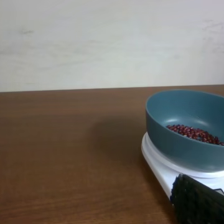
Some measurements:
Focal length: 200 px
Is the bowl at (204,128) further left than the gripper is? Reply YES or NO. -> NO
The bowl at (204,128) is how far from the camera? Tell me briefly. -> Close to 37.1 cm.
